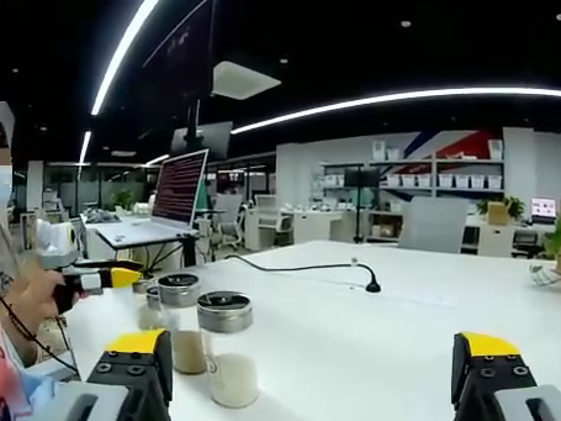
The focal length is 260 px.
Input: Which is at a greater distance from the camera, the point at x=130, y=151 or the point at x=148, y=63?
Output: I think the point at x=130, y=151.
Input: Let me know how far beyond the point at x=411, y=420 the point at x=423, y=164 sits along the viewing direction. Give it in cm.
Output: by 444.1 cm
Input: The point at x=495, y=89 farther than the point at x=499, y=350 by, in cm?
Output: That's about 216.4 cm.
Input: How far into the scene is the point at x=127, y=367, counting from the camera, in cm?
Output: 7.1 cm.
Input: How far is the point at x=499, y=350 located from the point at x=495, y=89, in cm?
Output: Estimated: 378.0 cm.
